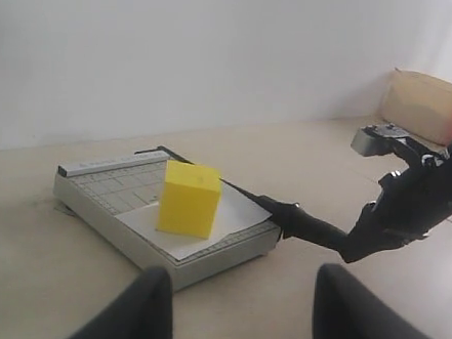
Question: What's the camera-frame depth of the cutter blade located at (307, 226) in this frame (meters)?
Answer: 0.591 m

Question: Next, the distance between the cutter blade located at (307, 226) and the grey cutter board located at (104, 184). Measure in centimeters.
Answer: 25.1 cm

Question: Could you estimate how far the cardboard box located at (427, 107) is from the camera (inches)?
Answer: 53.5 in

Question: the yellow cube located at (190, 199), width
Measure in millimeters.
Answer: 60 mm

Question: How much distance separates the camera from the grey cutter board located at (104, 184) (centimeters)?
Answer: 59.8 cm

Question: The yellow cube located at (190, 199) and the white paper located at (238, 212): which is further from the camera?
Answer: The white paper

